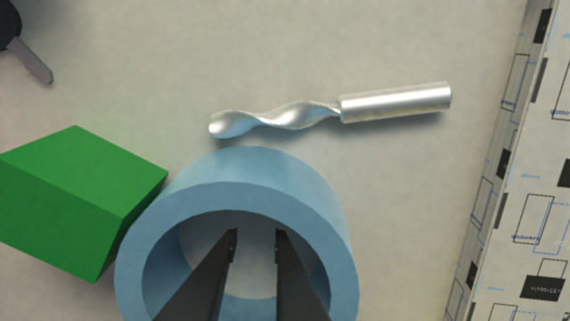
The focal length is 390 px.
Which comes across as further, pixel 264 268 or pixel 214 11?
pixel 264 268

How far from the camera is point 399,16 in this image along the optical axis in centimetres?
16.4

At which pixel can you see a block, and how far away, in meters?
(74, 199), 0.141 meters

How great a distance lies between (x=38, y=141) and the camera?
159 mm

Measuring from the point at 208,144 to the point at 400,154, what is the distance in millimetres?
91

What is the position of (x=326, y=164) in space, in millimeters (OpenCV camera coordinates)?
(20, 2, 186)

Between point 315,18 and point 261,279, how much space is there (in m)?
0.134

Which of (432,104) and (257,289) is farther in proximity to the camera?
(257,289)

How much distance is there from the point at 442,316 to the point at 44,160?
206mm

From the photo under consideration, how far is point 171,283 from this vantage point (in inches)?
7.25

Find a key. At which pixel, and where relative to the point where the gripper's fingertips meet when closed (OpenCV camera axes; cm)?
(18, 45), offset (-10.7, -8.3, 0.7)

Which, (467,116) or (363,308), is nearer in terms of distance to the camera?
(467,116)

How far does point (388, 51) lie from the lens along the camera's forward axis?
0.554 ft

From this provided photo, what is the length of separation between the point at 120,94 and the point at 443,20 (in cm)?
14.7

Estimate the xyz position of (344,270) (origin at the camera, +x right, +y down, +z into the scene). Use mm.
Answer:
(23, 42, 148)

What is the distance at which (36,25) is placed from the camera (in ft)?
0.566

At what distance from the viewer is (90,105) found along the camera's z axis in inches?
7.19

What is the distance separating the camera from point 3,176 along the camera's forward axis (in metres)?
0.139

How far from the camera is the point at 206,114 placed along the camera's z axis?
18.1cm
